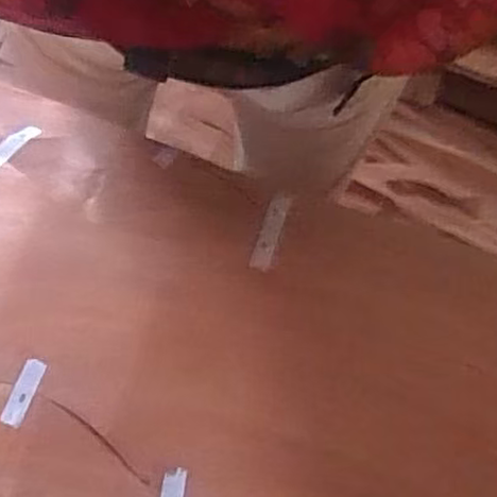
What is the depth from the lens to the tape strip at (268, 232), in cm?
52.5
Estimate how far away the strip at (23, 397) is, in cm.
45.9
